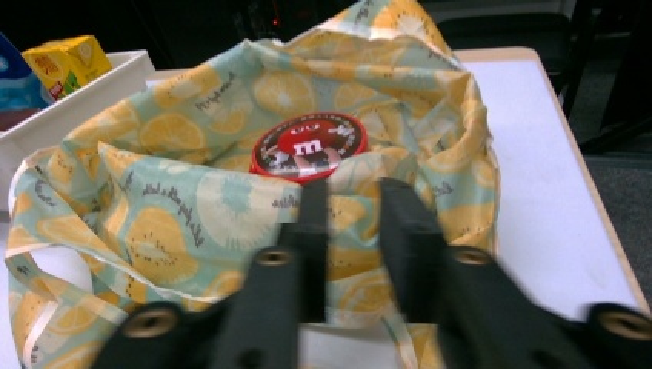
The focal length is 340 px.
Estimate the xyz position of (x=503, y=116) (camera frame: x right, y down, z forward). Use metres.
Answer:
(0.161, -0.062, 0.301)

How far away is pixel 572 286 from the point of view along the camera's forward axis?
173 millimetres

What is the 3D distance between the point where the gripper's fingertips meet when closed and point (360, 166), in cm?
4.3

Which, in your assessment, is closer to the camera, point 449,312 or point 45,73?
point 449,312

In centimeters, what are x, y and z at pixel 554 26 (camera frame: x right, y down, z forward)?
(65.9, -45.3, 95.4)

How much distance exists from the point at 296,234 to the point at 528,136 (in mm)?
266

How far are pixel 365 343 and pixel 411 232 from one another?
0.115 m

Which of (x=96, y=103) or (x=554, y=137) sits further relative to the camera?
(x=96, y=103)

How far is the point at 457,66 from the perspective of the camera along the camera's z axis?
0.571ft

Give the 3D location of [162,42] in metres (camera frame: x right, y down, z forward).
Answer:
(-0.758, -0.659, 1.541)

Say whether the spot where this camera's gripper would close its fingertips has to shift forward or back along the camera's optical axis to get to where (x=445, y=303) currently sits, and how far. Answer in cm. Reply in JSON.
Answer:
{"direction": "back", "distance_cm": 4.3}

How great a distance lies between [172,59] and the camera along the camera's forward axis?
1614 mm

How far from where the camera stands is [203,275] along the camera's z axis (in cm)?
16.7

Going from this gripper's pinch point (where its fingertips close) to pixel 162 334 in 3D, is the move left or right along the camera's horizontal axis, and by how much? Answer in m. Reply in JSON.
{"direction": "left", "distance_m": 0.036}

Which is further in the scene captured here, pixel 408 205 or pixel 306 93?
pixel 306 93

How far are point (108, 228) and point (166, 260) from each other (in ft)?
0.243

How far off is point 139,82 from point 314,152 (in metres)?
0.308

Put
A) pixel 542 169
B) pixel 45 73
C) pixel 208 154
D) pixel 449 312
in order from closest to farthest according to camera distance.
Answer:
pixel 449 312 < pixel 542 169 < pixel 208 154 < pixel 45 73

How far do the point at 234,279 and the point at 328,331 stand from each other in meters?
0.056

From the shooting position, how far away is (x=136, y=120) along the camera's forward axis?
0.240m

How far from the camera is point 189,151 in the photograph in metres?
0.283

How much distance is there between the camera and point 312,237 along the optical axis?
0.252ft

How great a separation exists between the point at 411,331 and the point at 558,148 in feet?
0.631

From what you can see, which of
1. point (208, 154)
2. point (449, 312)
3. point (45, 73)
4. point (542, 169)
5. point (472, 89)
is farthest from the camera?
point (45, 73)

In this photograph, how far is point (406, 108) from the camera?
0.224 m

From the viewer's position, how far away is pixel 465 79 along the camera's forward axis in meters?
0.169

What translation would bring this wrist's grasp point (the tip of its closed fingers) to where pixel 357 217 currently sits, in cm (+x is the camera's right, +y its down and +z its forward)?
(0.4, 0.7, 2.3)
